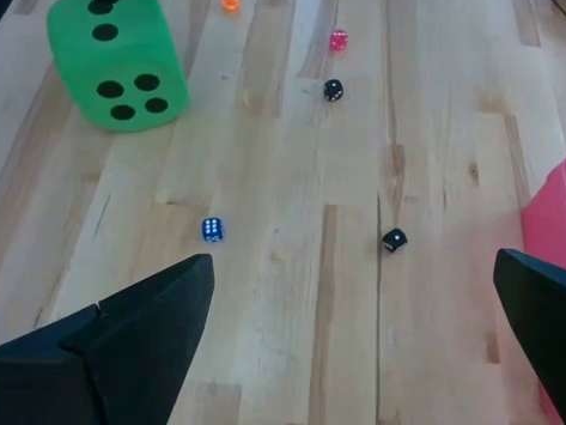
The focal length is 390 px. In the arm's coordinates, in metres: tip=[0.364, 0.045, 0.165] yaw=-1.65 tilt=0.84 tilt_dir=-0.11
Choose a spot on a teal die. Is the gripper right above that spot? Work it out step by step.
Teal die: at (115, 55)
Spot straight below the gripper: (334, 354)
Gap right in the image ≈ -0.149 m
Gap up in the image ≈ 0.176 m
Image right, in the arm's axes = (cos(yaw), sin(yaw)) = (cos(-1.65), sin(-1.65)) = (-0.079, -0.997)
Image up, in the arm's axes = (-sin(yaw), cos(yaw)) = (0.997, -0.079)
Move = gap right · image right + gap up · image up = -0.149 · (-0.079, -0.997) + 0.176 · (0.997, -0.079) = (0.187, 0.135) m
Goal = tip + move = (0.364, 0.045) + (0.187, 0.135) = (0.551, 0.180) m
Distance to move = √(0.187² + 0.135²) = 0.231 m
Lined up (within 0.02 m)? 0.231 ≥ 0.02, so no
